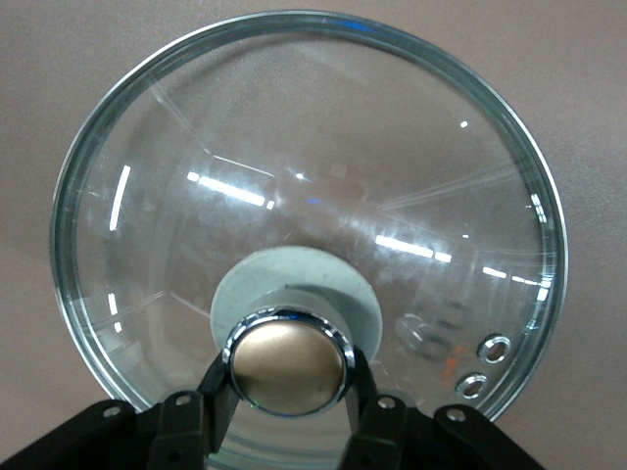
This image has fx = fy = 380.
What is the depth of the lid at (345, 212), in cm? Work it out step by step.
True size ~ 22.9 cm
Edge pixels: (53, 207), (561, 217)
Size in pixels = sqrt((561 - 53)**2 + (217 - 207)**2) = 508 px
Depth = focal length * true size / size in pixels = 380 * 22.9 / 508 = 17.1 cm
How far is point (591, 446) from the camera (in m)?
0.208
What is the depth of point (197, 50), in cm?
16.4
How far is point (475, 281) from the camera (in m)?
0.178
